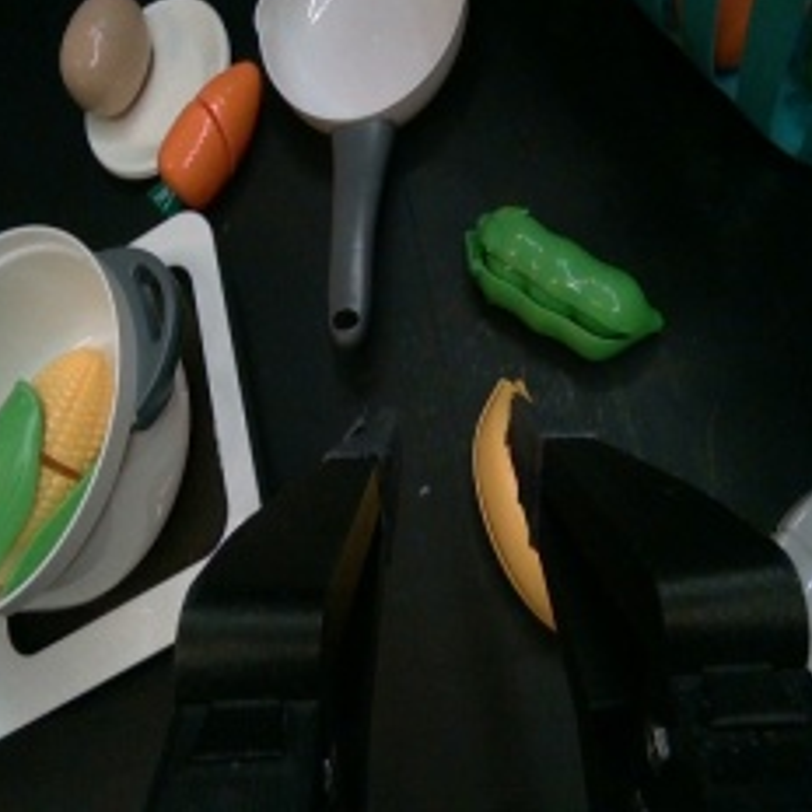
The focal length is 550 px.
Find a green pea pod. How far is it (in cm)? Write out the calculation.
Position in the image: (558, 278)
Endpoints: (468, 231), (639, 339)
Size in pixels = √((639 - 468)² + (339 - 231)²) = 202 px
True size ≈ 8.8 cm
Distance from the camera = focal length × true size / size in pixels = 550 × 8.8 / 202 = 24.0 cm
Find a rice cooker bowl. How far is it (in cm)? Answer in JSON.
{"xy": [96, 313], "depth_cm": 24.5}
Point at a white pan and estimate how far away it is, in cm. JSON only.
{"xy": [365, 5], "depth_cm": 31.8}
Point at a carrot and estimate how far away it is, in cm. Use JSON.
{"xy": [208, 127], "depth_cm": 29.9}
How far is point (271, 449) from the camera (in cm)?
27.3
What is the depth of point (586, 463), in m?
0.105
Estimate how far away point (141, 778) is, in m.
0.243
